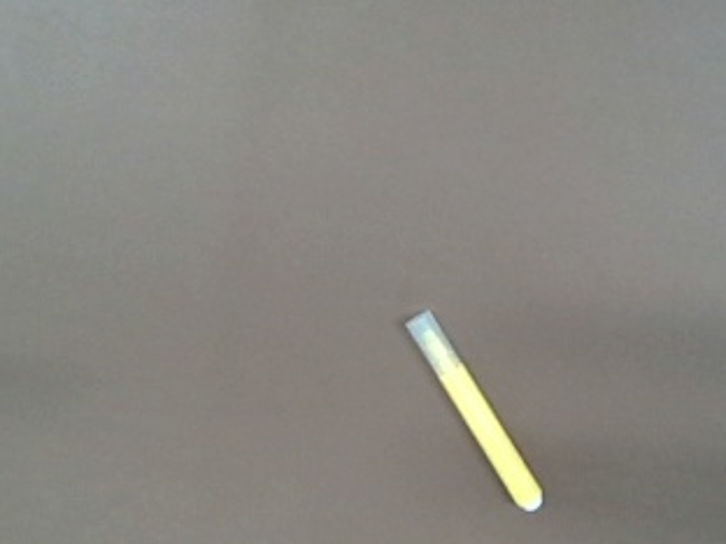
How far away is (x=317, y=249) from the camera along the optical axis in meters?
0.495

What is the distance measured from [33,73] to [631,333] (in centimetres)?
35.2

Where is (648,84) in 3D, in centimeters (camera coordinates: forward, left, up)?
(47.7, -15.3, 10.0)

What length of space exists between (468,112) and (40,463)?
311mm

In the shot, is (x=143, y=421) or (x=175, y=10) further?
(x=143, y=421)

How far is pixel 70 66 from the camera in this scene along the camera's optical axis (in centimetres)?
47.9

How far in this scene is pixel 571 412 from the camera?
50.9cm

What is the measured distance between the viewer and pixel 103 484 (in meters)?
0.520

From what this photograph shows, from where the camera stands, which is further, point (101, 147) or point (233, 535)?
point (233, 535)

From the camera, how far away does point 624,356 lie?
0.503 meters

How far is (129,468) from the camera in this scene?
51.8 cm

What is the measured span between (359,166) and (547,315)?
13.3cm

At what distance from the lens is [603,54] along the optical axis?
47.5 cm

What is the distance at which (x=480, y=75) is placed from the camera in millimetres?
477

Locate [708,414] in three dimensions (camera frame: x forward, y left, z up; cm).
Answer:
(50.9, -20.0, -8.3)

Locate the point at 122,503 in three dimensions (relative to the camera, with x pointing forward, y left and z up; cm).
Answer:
(52.2, 13.8, -13.4)

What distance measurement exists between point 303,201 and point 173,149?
74 mm

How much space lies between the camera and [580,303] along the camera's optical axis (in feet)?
1.634

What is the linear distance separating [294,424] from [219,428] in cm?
4.2

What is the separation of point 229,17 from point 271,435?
0.752 feet

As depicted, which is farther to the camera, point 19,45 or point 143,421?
point 143,421
